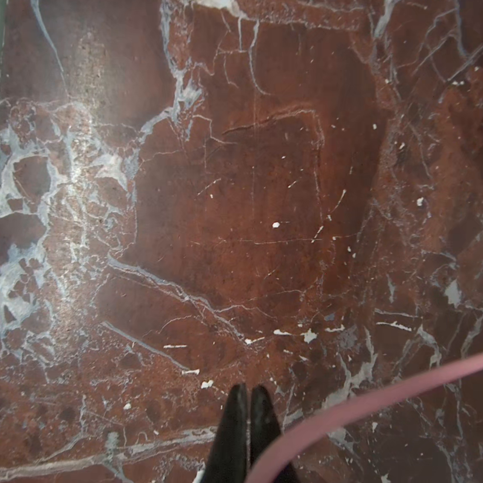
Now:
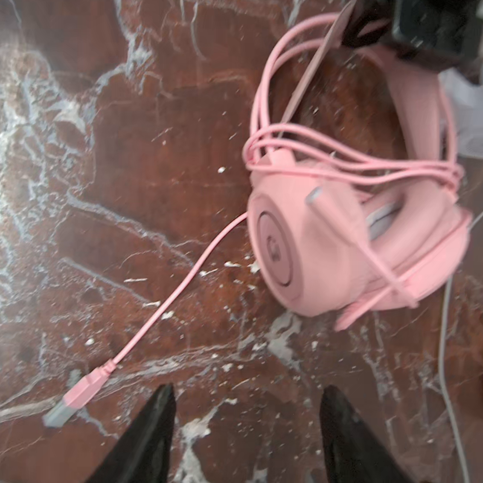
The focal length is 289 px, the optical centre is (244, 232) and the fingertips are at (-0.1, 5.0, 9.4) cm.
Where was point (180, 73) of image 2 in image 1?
[233, 112]
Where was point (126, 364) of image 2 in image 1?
[162, 431]
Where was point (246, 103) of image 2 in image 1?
[312, 142]
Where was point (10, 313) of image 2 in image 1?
[53, 375]
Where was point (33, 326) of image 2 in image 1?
[74, 388]
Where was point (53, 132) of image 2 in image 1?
[94, 190]
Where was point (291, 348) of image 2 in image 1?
[345, 427]
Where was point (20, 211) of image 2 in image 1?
[62, 274]
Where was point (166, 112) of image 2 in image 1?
[215, 161]
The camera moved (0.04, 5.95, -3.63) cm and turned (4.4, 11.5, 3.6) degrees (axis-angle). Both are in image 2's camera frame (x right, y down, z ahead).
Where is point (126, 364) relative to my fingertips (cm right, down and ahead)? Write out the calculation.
In image 1: (162, 431)
Lens distortion: small
Corrected for the turn = (162, 431) rotated by (-4.4, -11.5, -3.6) degrees = (103, 492)
Disparity in y = 492 - 364 = 128 px
Pixels from centre = 492 - 232 = 260 px
Depth = (focal length * move down - pixels from centre * move ahead) / disparity = (289 * 5.95 - 260 * (-3.63)) / 128 = (1719.55 - (-943.8)) / 128 = 2663.35 / 128 = 20.8 cm
Right of the camera ~ -8.5 cm
Down from the camera ~ 8.9 cm
Offset = (right, down, depth) - fingertips = (-8.5, 8.9, 20.8) - (-0.1, 5.0, 9.4) = (-8.4, 3.9, 11.4) cm
Between the fingers? no
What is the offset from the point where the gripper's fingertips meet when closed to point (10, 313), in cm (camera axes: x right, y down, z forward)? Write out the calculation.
In image 1: (53, 375)
Lens distortion: small
Corrected for the turn = (53, 375) rotated by (-4.4, -11.5, -3.6) degrees = (-45, 450)
Disparity in y = 450 - 313 = 137 px
Pixels from centre = 450 - 232 = 218 px
Depth = (focal length * move down - pixels from centre * move ahead) / disparity = (289 * 5.95 - 218 * (-3.63)) / 137 = (1719.55 - (-791.34)) / 137 = 2510.89 / 137 = 18.3 cm
Right of the camera ~ -14.8 cm
Down from the camera ~ 4.8 cm
Offset = (right, down, depth) - fingertips = (-14.8, 4.8, 18.3) - (-0.1, 5.0, 9.4) = (-14.7, -0.2, 8.9) cm
Between the fingers? no
